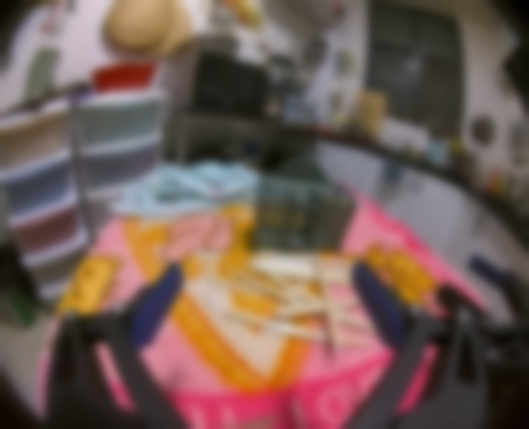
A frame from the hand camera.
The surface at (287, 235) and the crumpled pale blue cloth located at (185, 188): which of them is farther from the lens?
crumpled pale blue cloth located at (185, 188)

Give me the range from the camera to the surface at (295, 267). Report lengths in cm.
32.1

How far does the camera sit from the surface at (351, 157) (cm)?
142.6

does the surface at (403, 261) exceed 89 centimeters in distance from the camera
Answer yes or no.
no

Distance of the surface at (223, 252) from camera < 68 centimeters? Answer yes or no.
yes

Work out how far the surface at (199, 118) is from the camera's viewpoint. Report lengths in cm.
70.4

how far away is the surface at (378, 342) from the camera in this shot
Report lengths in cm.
19.6

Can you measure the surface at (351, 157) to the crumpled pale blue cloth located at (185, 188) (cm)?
132.4

